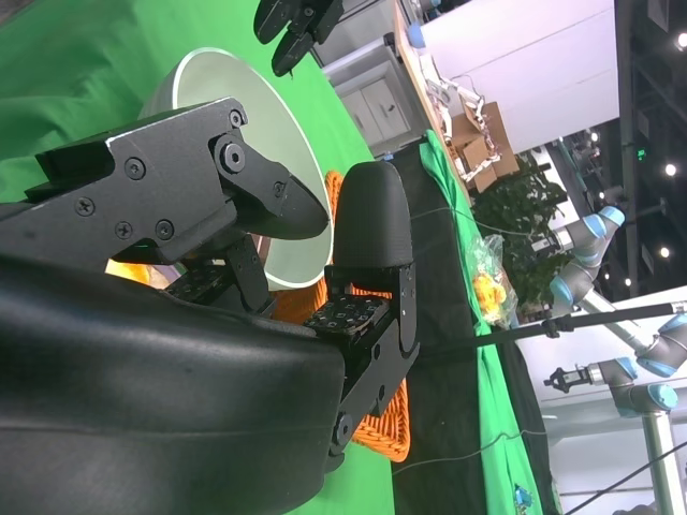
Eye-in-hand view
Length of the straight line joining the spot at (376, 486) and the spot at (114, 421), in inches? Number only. 21
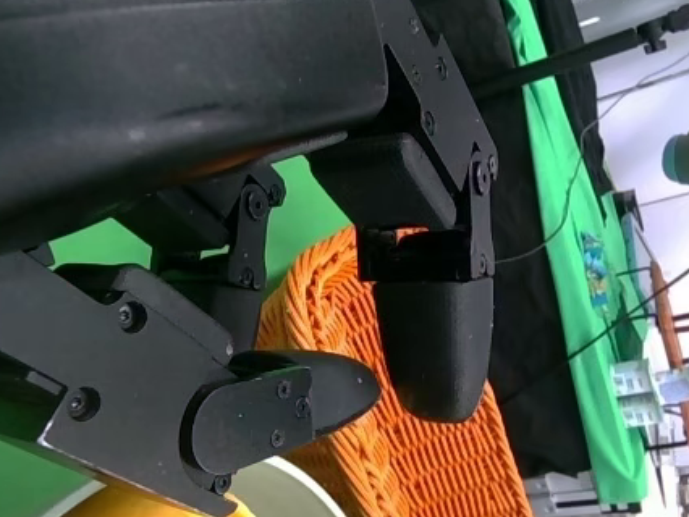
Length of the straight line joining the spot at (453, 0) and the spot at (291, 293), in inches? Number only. 27
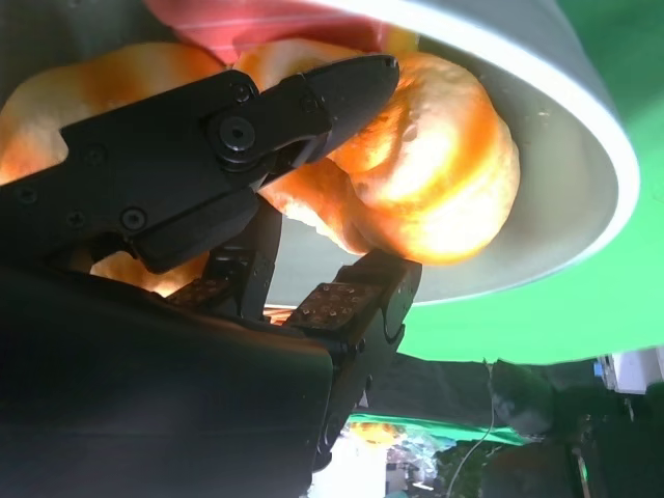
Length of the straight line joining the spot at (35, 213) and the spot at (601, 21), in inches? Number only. 7
